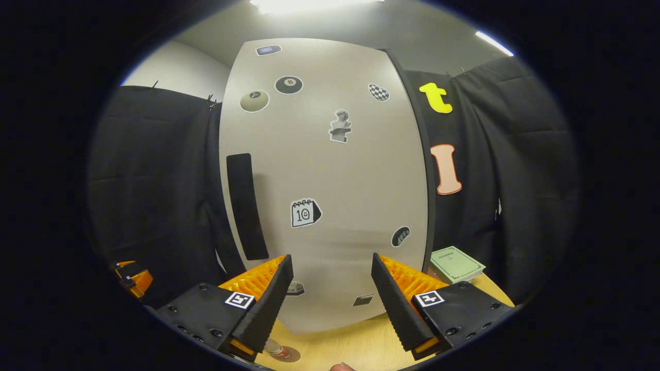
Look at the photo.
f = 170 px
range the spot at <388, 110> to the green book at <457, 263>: 656 mm
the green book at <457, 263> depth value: 438 mm
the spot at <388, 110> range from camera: 258 mm
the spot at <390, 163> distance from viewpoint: 261 mm
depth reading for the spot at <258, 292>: 77 mm
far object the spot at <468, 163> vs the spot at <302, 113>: The spot at <468, 163>
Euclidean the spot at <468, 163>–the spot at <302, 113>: 967 mm
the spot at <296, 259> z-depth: 222 mm
